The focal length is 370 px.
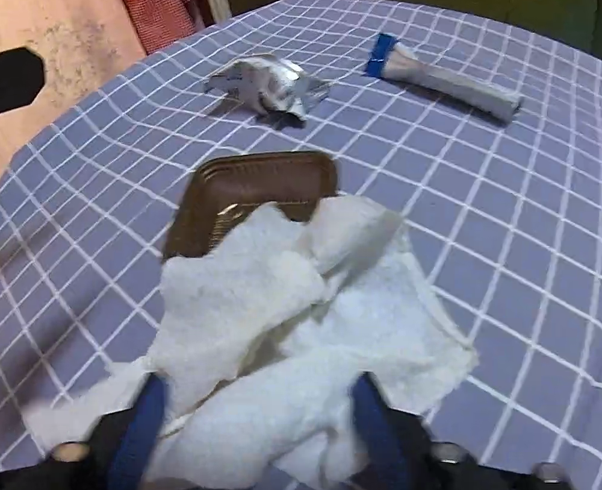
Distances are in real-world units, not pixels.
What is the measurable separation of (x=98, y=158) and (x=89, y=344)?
6.71 inches

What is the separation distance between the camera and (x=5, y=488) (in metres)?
0.047

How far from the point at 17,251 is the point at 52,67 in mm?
870

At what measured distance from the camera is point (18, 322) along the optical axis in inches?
6.36

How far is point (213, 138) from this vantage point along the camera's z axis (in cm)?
24.2

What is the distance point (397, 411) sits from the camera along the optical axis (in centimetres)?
9.0

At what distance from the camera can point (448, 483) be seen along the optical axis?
0.062m

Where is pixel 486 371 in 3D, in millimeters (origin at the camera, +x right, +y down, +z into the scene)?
(71, 45, 121)

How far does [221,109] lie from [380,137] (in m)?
0.127

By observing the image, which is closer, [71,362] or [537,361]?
[537,361]

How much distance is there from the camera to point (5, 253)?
0.205 m

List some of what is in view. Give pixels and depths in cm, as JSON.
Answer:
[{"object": "blue checked tablecloth", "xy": [563, 256], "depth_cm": 14.8}, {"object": "small brown foil tray", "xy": [262, 178], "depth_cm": 17.9}, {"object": "white paper towel", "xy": [292, 304], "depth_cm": 11.3}]

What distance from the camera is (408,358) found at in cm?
12.3

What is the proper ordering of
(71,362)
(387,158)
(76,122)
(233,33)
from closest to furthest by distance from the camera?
(71,362) → (387,158) → (76,122) → (233,33)

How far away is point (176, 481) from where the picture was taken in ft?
0.315

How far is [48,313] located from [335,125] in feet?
0.676

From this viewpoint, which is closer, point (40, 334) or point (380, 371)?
point (380, 371)

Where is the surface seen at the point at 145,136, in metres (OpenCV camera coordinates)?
(-0.119, -0.088, 0.265)
